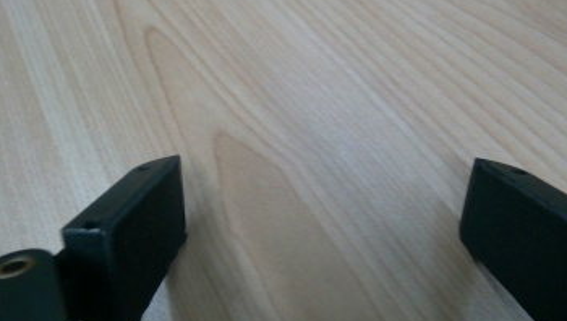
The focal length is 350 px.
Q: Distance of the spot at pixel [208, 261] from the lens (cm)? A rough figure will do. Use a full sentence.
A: From where the picture was taken, the spot at pixel [208, 261] is about 10 centimetres away.
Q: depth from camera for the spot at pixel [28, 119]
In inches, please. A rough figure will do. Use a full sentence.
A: From the lens, the spot at pixel [28, 119] is about 5 inches away.
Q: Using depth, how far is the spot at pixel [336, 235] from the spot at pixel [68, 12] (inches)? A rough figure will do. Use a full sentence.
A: Measured point to point, the spot at pixel [336, 235] and the spot at pixel [68, 12] are 5 inches apart.
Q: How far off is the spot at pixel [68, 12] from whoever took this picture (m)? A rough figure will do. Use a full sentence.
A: The depth of the spot at pixel [68, 12] is 0.14 metres.
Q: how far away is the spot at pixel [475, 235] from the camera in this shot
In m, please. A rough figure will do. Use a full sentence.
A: In this image, the depth of the spot at pixel [475, 235] is roughly 0.09 metres.
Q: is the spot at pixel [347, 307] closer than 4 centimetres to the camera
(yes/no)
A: No
